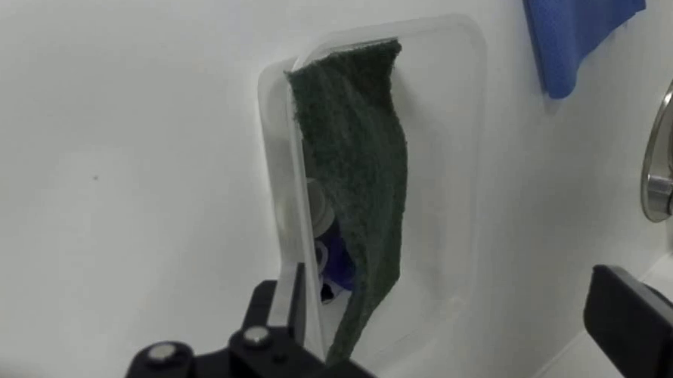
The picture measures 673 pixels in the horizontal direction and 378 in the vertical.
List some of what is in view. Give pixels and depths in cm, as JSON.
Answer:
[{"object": "dark towel", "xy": [358, 151], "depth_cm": 23.1}]

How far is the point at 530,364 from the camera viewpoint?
48.8 centimetres

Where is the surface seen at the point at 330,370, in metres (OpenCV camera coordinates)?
(-0.001, 0.032, 0.096)

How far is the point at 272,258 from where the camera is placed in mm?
283

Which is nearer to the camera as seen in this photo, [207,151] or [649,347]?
[649,347]

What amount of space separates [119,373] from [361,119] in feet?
0.513

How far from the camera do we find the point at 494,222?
397 mm

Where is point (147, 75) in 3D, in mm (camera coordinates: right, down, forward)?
(-75, -45, 224)

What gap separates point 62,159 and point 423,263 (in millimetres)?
224

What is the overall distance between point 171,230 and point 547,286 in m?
0.348

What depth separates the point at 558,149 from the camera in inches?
16.79

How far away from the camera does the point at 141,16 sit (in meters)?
0.218

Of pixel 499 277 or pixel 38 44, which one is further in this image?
pixel 499 277

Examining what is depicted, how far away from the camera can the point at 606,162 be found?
48.1 cm

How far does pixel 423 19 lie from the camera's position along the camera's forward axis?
0.305m

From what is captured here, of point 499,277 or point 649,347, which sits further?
point 499,277

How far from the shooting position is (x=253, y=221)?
0.887 ft

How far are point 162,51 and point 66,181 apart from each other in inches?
2.48
